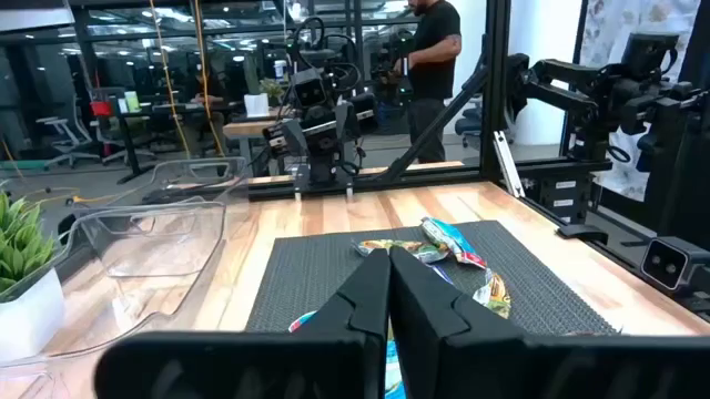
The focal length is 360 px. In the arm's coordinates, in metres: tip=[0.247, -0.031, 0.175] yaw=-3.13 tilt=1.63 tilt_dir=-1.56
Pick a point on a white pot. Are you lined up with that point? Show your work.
White pot: at (30, 315)
Spot straight below the gripper: below the picture
Offset right in the picture ≈ -0.333 m
Offset up in the picture ≈ 0.196 m
Picture right, in the arm's axes = (cos(yaw), sin(yaw)) = (cos(-3.13), sin(-3.13)) = (-1.000, -0.012)
Picture up, in the arm's axes = (-sin(yaw), cos(yaw)) = (0.012, -1.000)
Move = offset right × picture right + offset up × picture up = -0.333 × (-1.000, -0.012) + 0.196 × (0.012, -1.000) = (0.335, -0.192) m
Goal = tip + move = (0.247, -0.031) + (0.335, -0.192) = (0.582, -0.223) m
Distance to move = √(0.335² + (-0.192)²) = 0.386 m
Lined up (within 0.02 m)? 0.386 ≥ 0.02, so no
